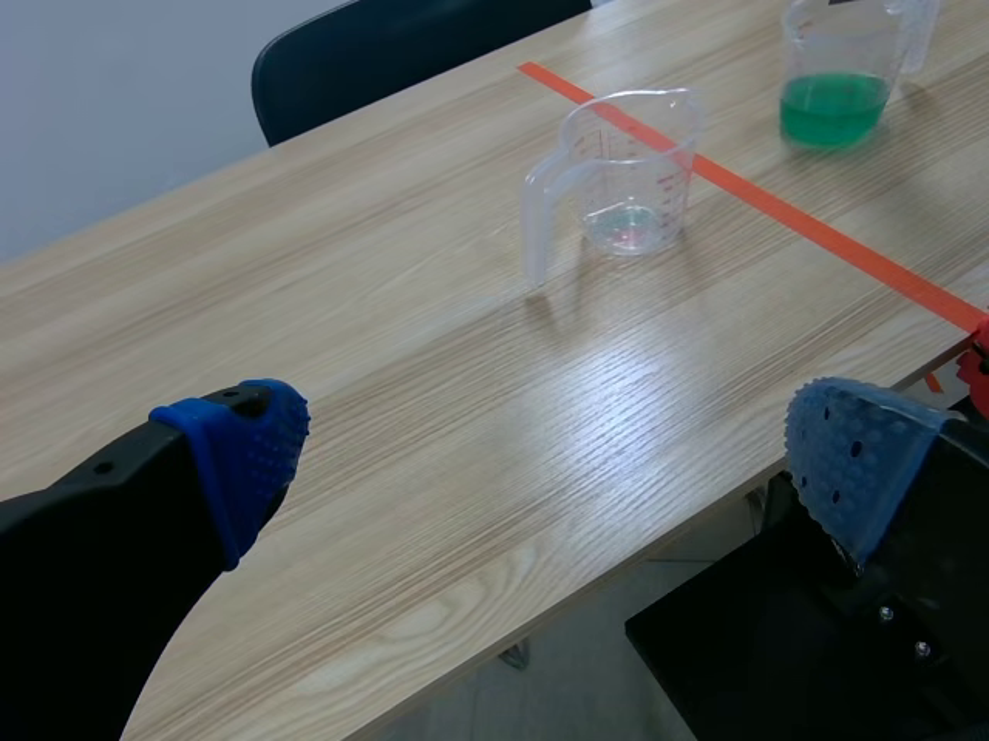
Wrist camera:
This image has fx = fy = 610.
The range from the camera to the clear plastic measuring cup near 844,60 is 43.3 centimetres.
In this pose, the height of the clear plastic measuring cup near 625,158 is 8.3 centimetres.
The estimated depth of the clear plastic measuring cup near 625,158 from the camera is 44.5 centimetres.
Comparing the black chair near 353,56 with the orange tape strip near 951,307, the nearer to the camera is the orange tape strip.
